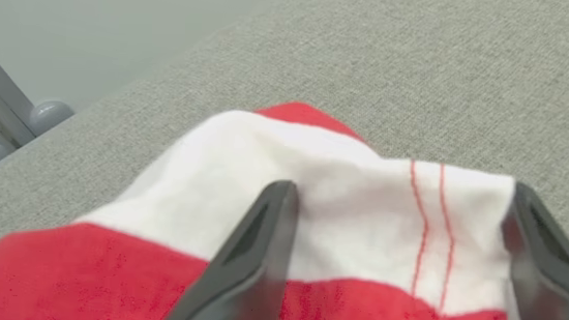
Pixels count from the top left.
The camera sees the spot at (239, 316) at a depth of 7.9 centimeters.
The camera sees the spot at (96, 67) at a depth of 59.2 centimeters.
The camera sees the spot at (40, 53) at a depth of 55.5 centimeters.
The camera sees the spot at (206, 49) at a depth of 31.5 centimeters.
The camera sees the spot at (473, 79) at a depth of 21.3 centimeters.
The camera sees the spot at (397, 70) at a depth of 23.2 centimeters.
